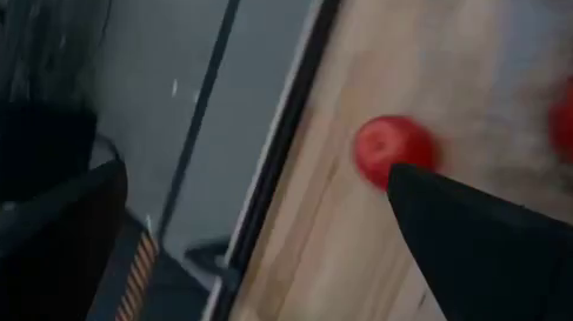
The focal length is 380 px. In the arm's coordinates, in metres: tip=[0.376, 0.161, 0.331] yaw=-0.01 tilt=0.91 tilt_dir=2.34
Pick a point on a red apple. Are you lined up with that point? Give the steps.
Red apple: at (391, 147)
Where the gripper would land if lowered straight down: (488, 199)
Offset right in the picture ≈ -0.061 m
Offset up in the picture ≈ 0.049 m
Picture right, in the arm's axes = (cos(yaw), sin(yaw)) = (cos(-0.01), sin(-0.01)) = (1.000, -0.010)
Picture up, in the arm's axes = (-sin(yaw), cos(yaw)) = (0.010, 1.000)
Move = offset right × picture right + offset up × picture up = -0.061 × (1.000, -0.010) + 0.049 × (0.010, 1.000) = (-0.061, 0.050) m
New position = tip + move = (0.376, 0.161) + (-0.061, 0.050) = (0.315, 0.211) m
Distance to move = √((-0.061)² + 0.050²) = 0.079 m
Lined up (within 0.02 m)? 0.079 ≥ 0.02, so no
